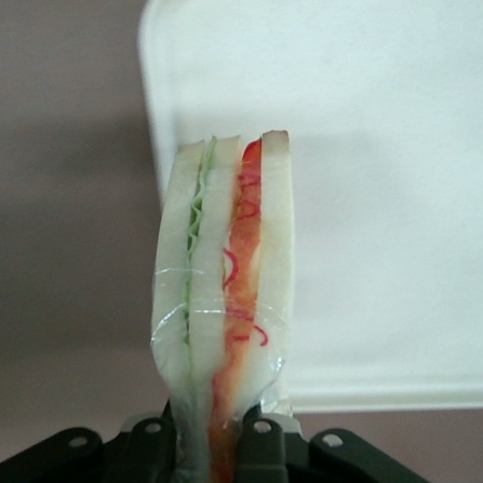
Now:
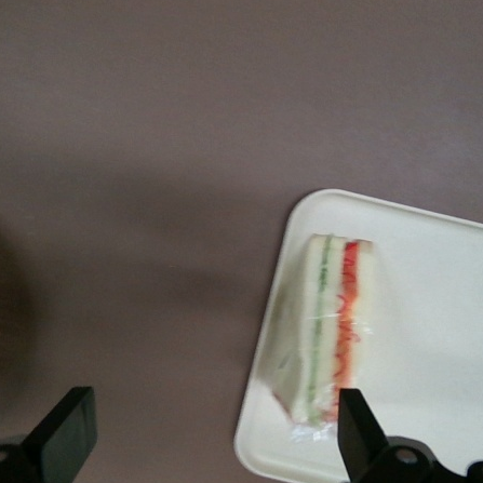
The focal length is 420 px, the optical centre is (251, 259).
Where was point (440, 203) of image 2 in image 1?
out of view
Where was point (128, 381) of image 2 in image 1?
[39, 347]
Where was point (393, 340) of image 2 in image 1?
[358, 194]
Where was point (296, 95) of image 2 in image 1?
out of view
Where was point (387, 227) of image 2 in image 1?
[298, 18]
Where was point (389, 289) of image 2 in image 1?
[330, 118]
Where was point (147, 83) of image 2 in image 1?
out of view
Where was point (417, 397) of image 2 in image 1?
[412, 263]
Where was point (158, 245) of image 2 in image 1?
out of view
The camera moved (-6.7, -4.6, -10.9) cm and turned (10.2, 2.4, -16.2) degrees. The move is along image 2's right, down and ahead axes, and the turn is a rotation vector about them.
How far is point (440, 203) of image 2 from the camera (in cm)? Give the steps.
Match in image 1: out of view, so can't triangulate
Estimated depth ≈ 33.1 cm
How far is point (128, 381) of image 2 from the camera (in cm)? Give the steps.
Match in image 1: (39, 347)
Lens distortion: small
Corrected for the turn = (39, 347) rotated by (-10.2, -2.4, 16.2) degrees = (-21, 360)
Parallax in x = -21 - 128 = -149 px
Pixels from centre = -21 - 251 = -272 px
Depth = (focal length · move right - pixels from centre · move ahead) / parallax = (420 · (-6.7) - (-272) · (-10.9)) / (-149) = (-2814 - 2964.8) / (-149) = -5778.8 / (-149) = 38.8 cm
